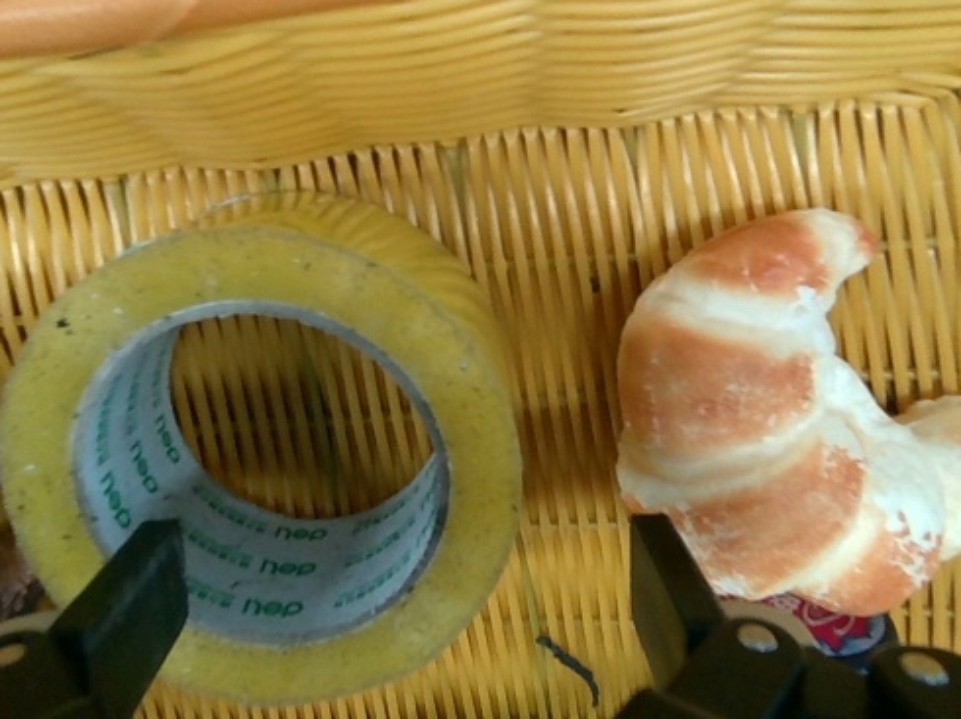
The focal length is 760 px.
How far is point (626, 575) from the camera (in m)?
0.214
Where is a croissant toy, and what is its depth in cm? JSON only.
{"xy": [769, 406], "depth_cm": 15.8}
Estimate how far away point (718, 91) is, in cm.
17.3
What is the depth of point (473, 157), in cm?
19.0
